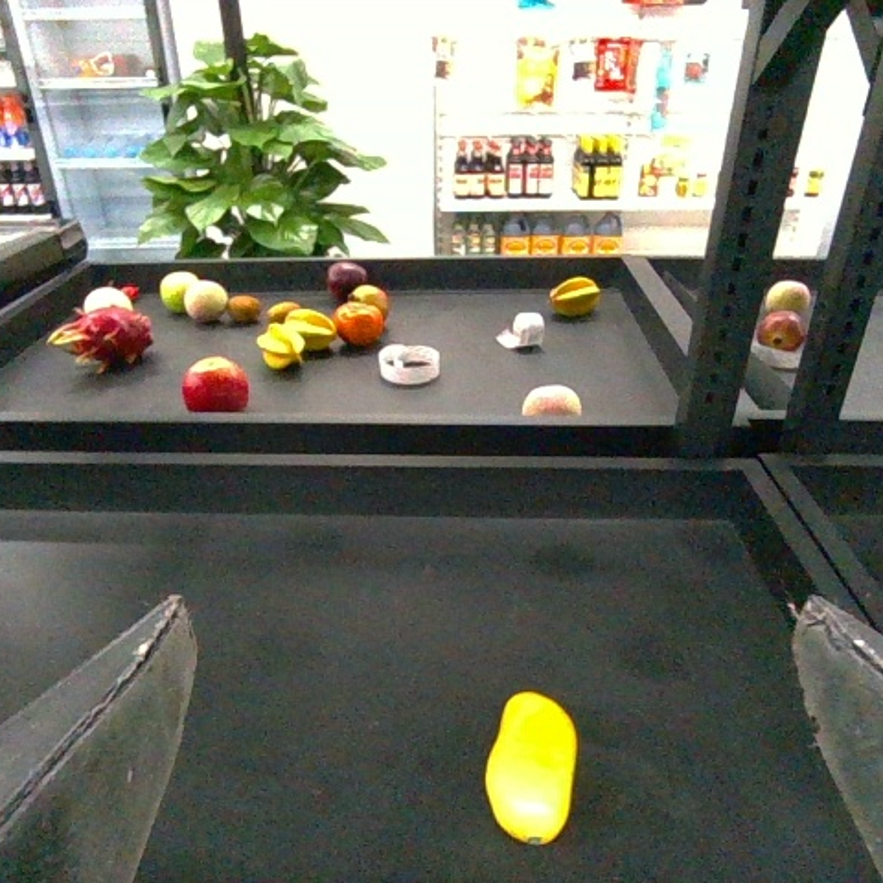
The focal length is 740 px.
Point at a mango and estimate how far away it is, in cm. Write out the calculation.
Position in the image: (532, 766)
Edge pixels: (522, 842), (539, 694)
Size in the image = sqrt((539 - 522)^2 + (842 - 694)^2) = 149 px
True size ≈ 10.7 cm
Depth = focal length * true size / size in the image = 740 * 10.7 / 149 = 53.1 cm
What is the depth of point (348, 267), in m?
1.441
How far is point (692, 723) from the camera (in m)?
0.598
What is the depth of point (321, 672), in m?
0.652
